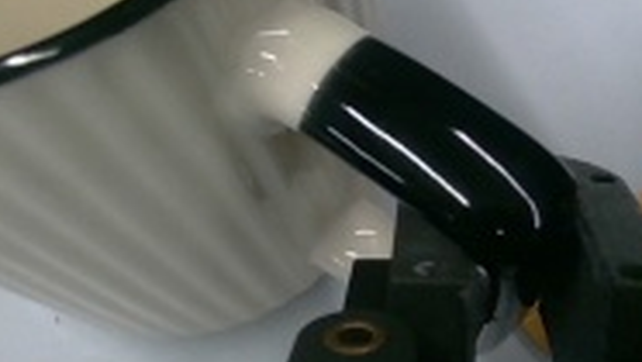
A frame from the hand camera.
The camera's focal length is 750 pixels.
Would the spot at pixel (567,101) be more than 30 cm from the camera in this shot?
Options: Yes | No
No
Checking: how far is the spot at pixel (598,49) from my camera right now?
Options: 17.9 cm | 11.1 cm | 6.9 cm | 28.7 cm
17.9 cm
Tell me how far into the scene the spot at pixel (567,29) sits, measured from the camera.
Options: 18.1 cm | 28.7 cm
18.1 cm
